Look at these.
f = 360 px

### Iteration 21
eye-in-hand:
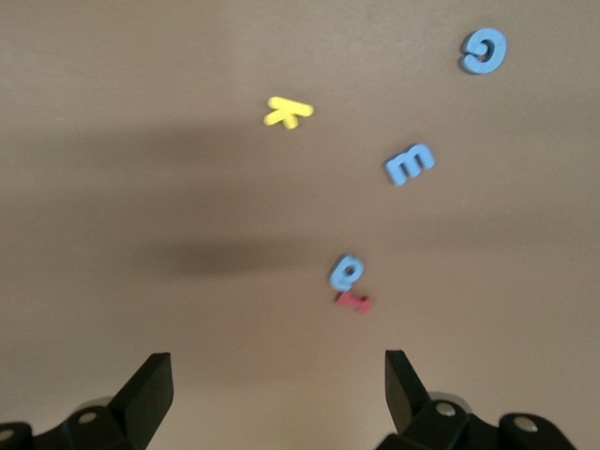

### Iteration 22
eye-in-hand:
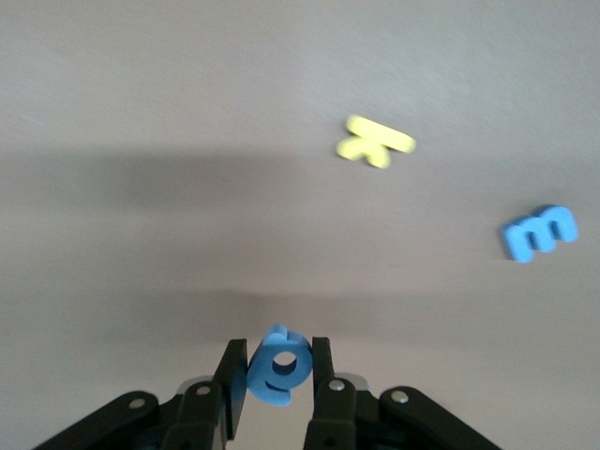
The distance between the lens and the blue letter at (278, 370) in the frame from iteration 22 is 152 millimeters.
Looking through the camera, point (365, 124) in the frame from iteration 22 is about 186 millimeters away.
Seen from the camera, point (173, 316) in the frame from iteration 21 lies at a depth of 350 millimeters.
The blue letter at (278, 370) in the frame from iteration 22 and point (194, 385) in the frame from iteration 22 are 43 millimeters apart.
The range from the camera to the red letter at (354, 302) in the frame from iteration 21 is 349 millimeters.
